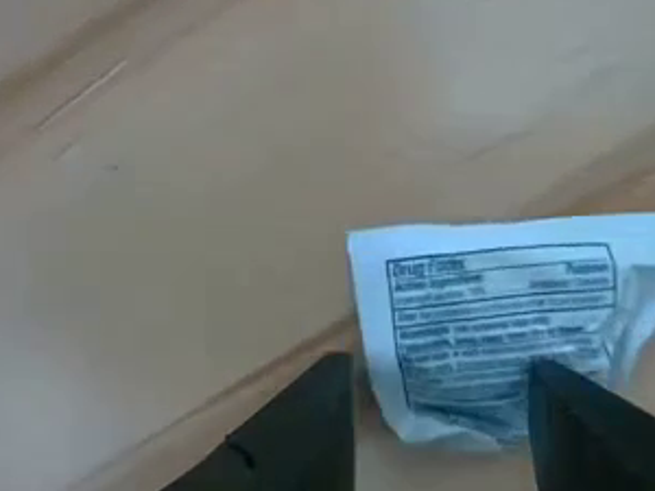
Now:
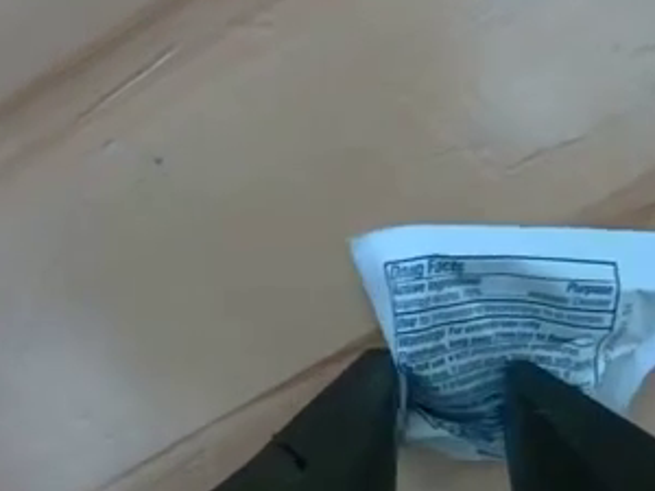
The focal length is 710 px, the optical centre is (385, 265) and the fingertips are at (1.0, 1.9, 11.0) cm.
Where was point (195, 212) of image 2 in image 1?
[158, 214]
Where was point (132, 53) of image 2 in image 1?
[85, 62]
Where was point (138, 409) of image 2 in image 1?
[108, 409]
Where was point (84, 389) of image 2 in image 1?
[50, 392]
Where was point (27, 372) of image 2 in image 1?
out of view
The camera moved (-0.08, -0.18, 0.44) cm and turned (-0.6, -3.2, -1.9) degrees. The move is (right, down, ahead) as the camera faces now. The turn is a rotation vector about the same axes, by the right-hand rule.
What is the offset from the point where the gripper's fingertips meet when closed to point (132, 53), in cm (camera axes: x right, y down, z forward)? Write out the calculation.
Match in image 1: (85, 62)
Lens distortion: small
With the camera's turn undone = (85, 62) rotated by (0.6, 3.2, 1.9) degrees = (137, 49)
Shift in x = 137 - 132 = 5 px, too small to triangulate
Depth ≈ 9.9 cm
Right of the camera = (x - centre x) · depth / focal length = (132 - 385) · 9.9 / 710 = -3.5 cm
Down from the camera = (y - centre y) · depth / focal length = (53 - 265) · 9.9 / 710 = -3.0 cm
Offset = (right, down, depth) - fingertips = (-3.5, -3.0, 9.9) - (1.0, 1.9, 11.0) = (-4.5, -4.9, -1.1) cm
Between the fingers? no
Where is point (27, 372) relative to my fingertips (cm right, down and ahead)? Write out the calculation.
Match in image 1: out of view, so can't triangulate
Depth ≈ 11.1 cm
Right of the camera = (x - centre x) · depth / focal length = (27 - 385) · 11.1 / 710 = -5.6 cm
Down from the camera = (y - centre y) · depth / focal length = (372 - 265) · 11.1 / 710 = 1.7 cm
Offset = (right, down, depth) - fingertips = (-5.6, 1.7, 11.1) - (1.0, 1.9, 11.0) = (-6.6, -0.2, 0.1) cm
Between the fingers? no
